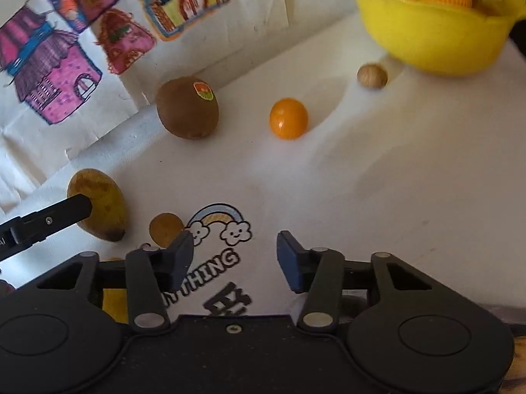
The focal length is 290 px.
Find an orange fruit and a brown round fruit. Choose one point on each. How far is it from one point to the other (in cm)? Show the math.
Orange fruit: at (289, 114), depth: about 22.7 cm
Brown round fruit: at (187, 103), depth: about 24.7 cm
Gap across the image: about 8.7 cm
Depth gap = 24.7 - 22.7 = 2.0 cm
Straight-line distance = sqrt(gap across the image^2 + depth gap^2) = sqrt(8.7^2 + 2.0^2) = 8.9 cm
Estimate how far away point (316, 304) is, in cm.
6.5
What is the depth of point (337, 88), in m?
0.26
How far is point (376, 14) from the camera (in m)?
0.21
